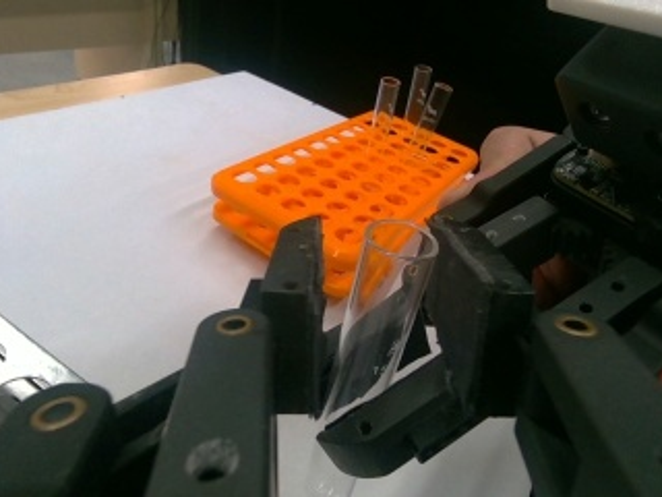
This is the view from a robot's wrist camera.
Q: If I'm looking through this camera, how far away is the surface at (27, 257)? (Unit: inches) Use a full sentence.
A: The camera is separated from the surface at (27, 257) by 11.1 inches.
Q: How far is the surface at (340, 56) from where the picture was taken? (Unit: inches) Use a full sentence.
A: The surface at (340, 56) is at a depth of 47.9 inches.
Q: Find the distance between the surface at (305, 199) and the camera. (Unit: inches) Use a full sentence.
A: The camera sees the surface at (305, 199) at a depth of 12.1 inches.
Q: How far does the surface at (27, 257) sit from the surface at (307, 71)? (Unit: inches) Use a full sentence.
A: The segment joining the surface at (307, 71) and the surface at (27, 257) has a length of 45.7 inches.
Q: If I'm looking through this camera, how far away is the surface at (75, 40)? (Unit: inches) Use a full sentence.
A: From the viewpoint of this photo, the surface at (75, 40) is 60.1 inches away.
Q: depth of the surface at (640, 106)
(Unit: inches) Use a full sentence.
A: From where the picture was taken, the surface at (640, 106) is about 3.8 inches away.
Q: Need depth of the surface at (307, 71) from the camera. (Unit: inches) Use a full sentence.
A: The surface at (307, 71) sits 51.6 inches from the camera.
